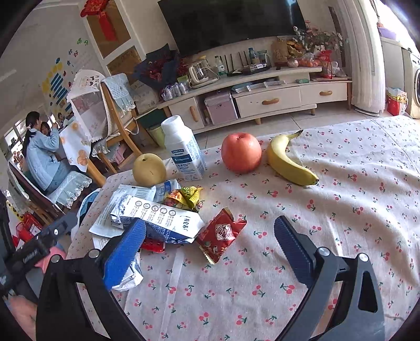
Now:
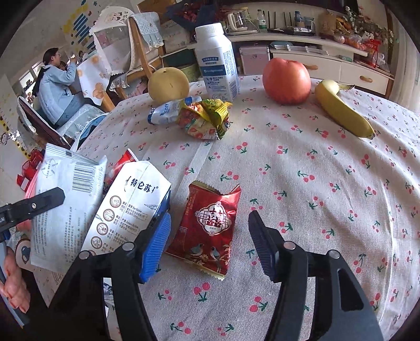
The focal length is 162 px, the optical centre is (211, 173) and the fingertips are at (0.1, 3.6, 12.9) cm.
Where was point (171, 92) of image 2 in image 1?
[152, 178]
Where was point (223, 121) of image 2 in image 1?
[196, 205]
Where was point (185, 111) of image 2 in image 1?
[168, 199]
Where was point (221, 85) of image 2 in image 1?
[190, 169]
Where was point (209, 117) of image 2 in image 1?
[186, 202]
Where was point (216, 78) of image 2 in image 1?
[185, 164]
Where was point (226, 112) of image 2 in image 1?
[197, 199]
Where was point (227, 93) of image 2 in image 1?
[196, 174]
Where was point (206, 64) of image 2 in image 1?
[175, 155]
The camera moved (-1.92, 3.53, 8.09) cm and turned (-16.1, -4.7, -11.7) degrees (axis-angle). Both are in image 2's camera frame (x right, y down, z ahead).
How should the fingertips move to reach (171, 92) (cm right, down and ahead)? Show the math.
Match in image 1: (152, 178)
Lens distortion: too large to triangulate
Depth by eye ≈ 25.7 cm
Right of the camera ≈ -7.2 cm
Down from the camera ≈ -14.5 cm
From the fingertips = (right, down, depth) - fingertips = (-7.2, -14.5, 25.7) - (0.1, 3.6, 12.9) = (-7.3, -18.1, 12.8) cm
Between the fingers? no
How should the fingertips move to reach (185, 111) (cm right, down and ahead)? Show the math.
Match in image 1: (168, 199)
Lens distortion: too large to triangulate
Depth by eye ≈ 17.1 cm
Right of the camera ≈ -2.9 cm
Down from the camera ≈ -7.0 cm
From the fingertips = (right, down, depth) - fingertips = (-2.9, -7.0, 17.1) - (0.1, 3.6, 12.9) = (-3.0, -10.6, 4.2) cm
Between the fingers? no
